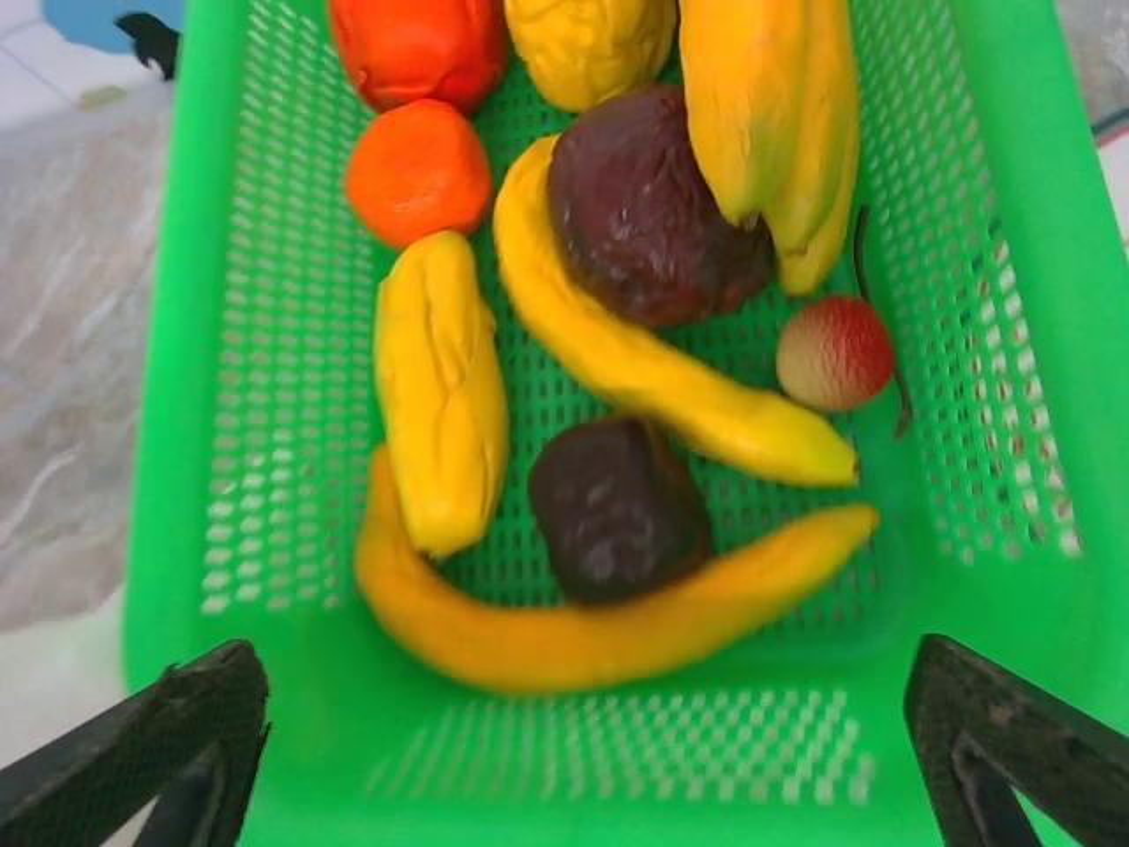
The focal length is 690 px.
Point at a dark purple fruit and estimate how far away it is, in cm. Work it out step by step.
Location: (618, 507)
Edge pixels: (590, 422), (647, 592)
Size in pixels = √((647 - 590)² + (592 - 422)²) = 179 px
Real size ≈ 5.5 cm
Depth = focal length · real size / size in pixels = 690 · 5.5 / 179 = 21.2 cm
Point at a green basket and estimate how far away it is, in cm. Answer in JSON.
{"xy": [1041, 353], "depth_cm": 15.9}
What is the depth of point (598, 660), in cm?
21.8
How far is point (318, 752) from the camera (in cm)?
19.8
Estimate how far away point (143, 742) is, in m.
0.070
